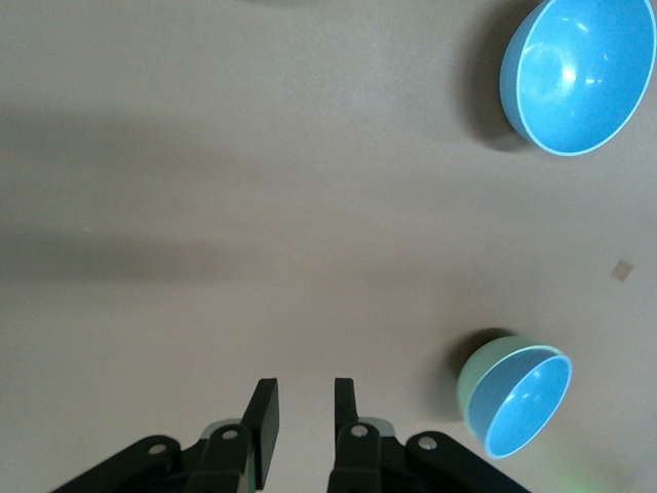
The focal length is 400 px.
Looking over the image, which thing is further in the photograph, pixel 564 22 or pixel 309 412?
pixel 309 412

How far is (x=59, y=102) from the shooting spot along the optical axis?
277 millimetres

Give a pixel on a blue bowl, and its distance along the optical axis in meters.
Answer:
(528, 403), 0.471 meters

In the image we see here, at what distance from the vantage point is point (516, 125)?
33.2 cm

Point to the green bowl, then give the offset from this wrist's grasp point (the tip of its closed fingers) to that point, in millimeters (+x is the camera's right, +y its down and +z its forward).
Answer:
(478, 372), offset (167, 67, 257)

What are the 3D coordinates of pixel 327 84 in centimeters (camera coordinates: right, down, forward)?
(-0.3, -13.4, 32.1)

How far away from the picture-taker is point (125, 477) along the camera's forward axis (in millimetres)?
97

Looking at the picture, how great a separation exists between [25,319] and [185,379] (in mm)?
143

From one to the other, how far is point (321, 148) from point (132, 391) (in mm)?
287

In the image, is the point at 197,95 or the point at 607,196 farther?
the point at 607,196

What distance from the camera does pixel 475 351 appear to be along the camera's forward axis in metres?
0.454

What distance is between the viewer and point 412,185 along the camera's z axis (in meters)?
0.374

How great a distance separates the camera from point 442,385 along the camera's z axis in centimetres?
48.2

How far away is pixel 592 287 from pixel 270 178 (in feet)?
1.371

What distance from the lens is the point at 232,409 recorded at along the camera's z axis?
1.351ft

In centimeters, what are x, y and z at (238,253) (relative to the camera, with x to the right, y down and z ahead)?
(-8.2, 0.2, 35.2)

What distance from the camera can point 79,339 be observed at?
34.2 centimetres

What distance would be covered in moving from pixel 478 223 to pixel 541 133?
0.332ft

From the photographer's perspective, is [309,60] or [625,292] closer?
[309,60]
